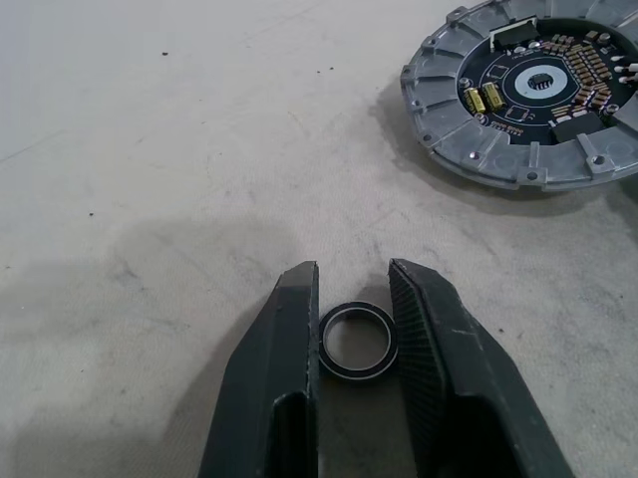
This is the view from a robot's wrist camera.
* **depth of the spot at pixel (x=620, y=27) (centimetres):** 12.2
* **camera range to the spot at pixel (x=152, y=331) (centimetres):** 10.5
* **depth of the spot at pixel (x=592, y=168) (centimetres):** 10.1
* **front-most of the spot at pixel (x=197, y=224), the spot at pixel (x=498, y=303):** spot at pixel (x=498, y=303)
